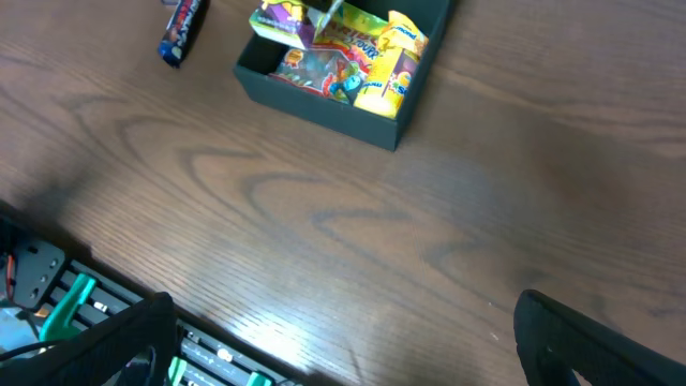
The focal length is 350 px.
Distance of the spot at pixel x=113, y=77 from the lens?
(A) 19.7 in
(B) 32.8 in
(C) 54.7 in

(A) 19.7 in

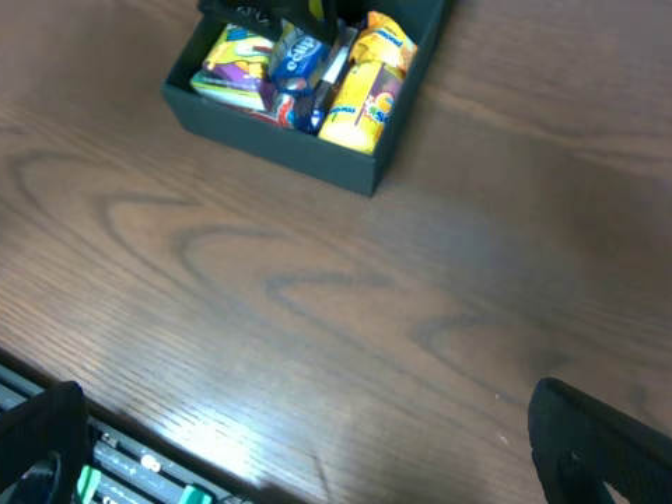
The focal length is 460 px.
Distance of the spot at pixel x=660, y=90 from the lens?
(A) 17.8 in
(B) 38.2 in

(A) 17.8 in

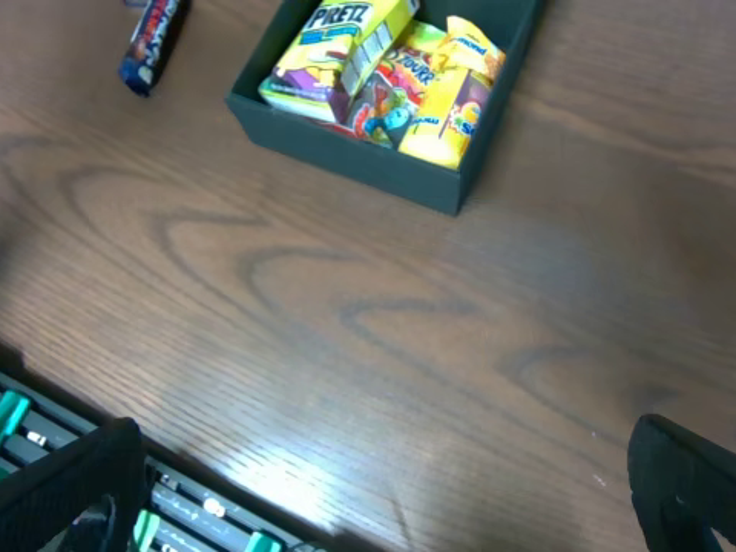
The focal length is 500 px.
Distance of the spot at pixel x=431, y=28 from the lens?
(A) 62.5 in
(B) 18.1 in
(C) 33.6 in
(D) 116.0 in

(B) 18.1 in

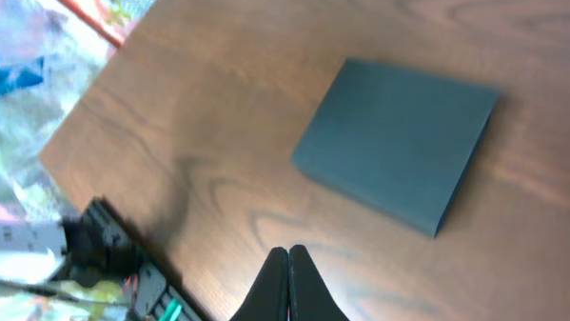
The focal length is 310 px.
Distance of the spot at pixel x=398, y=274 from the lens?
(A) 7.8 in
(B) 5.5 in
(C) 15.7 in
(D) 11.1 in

(C) 15.7 in

